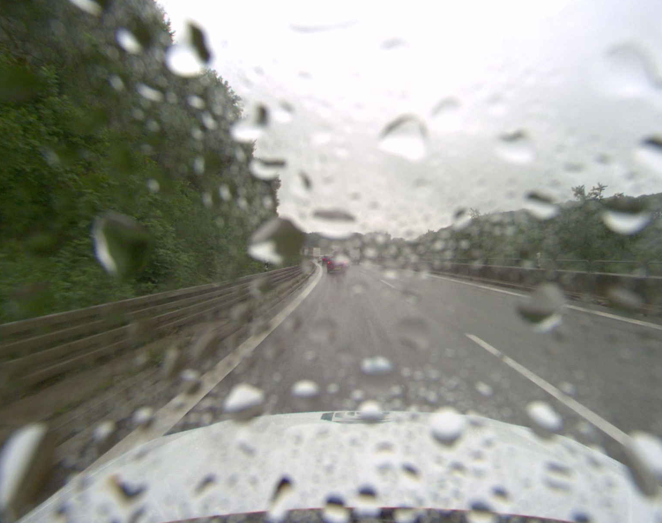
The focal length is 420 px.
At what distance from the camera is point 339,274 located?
1387 inches

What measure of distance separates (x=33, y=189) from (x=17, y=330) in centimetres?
478

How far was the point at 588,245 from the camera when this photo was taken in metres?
34.2

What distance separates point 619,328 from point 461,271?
782 inches

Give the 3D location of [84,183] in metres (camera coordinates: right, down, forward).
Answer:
(-4.93, -1.56, 8.65)

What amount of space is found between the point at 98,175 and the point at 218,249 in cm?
643

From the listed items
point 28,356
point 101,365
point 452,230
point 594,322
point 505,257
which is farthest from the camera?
point 452,230

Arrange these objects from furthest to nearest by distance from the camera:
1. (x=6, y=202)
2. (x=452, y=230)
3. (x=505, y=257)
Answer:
(x=452, y=230) → (x=505, y=257) → (x=6, y=202)

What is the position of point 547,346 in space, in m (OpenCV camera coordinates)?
(3.58, 1.38, 6.79)

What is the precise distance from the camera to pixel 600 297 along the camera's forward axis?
12747 millimetres

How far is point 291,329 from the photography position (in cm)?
882

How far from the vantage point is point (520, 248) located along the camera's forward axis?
36326mm

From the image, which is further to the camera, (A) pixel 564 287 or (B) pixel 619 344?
(A) pixel 564 287

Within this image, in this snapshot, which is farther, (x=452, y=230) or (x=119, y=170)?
(x=452, y=230)

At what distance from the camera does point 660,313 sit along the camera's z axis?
941cm

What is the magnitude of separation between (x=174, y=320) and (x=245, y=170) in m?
46.2

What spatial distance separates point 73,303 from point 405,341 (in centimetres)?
498

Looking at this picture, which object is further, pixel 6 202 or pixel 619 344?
pixel 6 202

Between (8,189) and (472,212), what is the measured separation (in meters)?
49.1

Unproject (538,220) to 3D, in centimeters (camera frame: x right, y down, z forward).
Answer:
(1818, -356, 3579)

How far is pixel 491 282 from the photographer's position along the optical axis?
20.2 m

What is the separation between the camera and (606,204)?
31.3 m

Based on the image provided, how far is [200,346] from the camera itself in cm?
703
